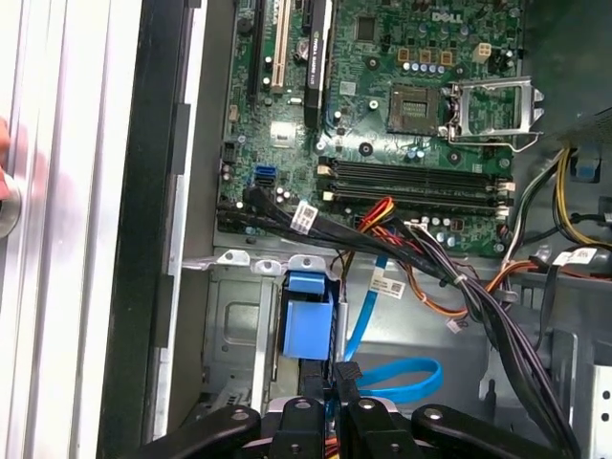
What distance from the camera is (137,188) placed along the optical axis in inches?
6.32

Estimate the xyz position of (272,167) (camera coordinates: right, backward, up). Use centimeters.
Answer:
(-2.6, -31.1, 5.4)

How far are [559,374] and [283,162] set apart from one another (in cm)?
27.7

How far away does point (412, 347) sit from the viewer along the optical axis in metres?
0.330

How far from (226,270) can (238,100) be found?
14.5 cm

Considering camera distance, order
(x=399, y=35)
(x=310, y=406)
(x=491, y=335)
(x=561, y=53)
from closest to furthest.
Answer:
(x=310, y=406), (x=491, y=335), (x=561, y=53), (x=399, y=35)

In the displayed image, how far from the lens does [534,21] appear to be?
0.319 m

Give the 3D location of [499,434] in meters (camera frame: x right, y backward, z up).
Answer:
(0.052, -0.099, -0.053)

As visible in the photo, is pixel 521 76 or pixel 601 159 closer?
pixel 521 76

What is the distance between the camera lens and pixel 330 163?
30.2cm

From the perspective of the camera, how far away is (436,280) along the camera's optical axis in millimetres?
327

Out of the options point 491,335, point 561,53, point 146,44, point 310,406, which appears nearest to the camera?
point 310,406

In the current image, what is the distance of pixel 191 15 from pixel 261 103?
0.501ft

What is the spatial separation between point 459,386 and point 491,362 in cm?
7.2

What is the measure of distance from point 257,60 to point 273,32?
0.104 ft

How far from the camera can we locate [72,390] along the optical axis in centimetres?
33.4

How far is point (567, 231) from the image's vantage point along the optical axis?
0.290 meters

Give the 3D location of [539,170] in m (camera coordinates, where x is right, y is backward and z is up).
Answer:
(0.205, -0.326, 0.055)

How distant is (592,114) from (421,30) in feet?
0.483

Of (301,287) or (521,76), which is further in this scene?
(521,76)

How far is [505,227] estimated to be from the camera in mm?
306

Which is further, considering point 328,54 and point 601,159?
point 601,159

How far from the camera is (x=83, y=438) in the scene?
0.332m
